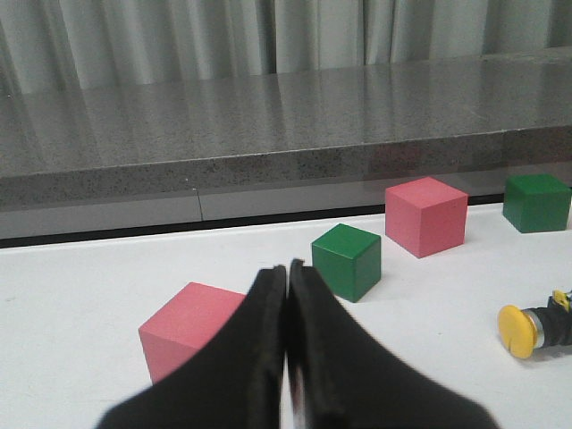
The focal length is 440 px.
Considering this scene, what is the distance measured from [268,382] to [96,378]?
0.341 meters

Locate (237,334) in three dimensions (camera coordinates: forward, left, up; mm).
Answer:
(79, 9, -25)

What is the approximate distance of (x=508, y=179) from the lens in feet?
1.631

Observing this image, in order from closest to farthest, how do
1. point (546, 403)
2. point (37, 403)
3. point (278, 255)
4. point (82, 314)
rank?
point (546, 403), point (37, 403), point (82, 314), point (278, 255)

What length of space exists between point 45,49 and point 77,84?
98mm

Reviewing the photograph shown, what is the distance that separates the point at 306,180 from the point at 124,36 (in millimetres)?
718

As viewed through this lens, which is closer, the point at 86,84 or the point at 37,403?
the point at 37,403

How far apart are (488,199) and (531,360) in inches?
10.00

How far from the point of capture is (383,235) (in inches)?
19.70

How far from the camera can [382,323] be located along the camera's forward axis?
37.5cm

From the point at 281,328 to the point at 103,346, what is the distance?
1.122 feet

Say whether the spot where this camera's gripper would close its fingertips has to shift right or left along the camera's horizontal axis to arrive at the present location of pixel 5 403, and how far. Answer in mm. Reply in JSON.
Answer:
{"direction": "left", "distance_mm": 210}

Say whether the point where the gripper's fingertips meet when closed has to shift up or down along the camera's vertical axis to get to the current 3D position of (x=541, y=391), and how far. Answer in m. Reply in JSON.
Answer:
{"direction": "down", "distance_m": 0.100}

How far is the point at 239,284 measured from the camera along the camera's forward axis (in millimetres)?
443

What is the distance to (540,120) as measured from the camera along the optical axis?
0.529m

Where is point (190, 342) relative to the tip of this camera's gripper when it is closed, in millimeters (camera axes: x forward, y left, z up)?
(174, 62, -63)

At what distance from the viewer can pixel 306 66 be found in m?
1.068

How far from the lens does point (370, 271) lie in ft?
1.346

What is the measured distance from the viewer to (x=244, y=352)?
7.2 cm

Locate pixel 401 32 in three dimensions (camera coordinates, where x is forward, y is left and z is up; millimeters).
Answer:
(1063, -276, 393)

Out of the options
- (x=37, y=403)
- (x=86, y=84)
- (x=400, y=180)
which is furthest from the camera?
(x=86, y=84)

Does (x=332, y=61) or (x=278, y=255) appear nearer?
(x=278, y=255)

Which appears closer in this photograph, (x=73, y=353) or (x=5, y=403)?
(x=5, y=403)

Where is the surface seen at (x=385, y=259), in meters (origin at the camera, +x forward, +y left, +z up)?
(0.459, -0.103, -0.066)

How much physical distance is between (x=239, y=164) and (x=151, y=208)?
124mm

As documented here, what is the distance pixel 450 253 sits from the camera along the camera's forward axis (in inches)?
18.07

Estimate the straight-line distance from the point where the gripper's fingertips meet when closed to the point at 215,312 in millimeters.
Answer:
209
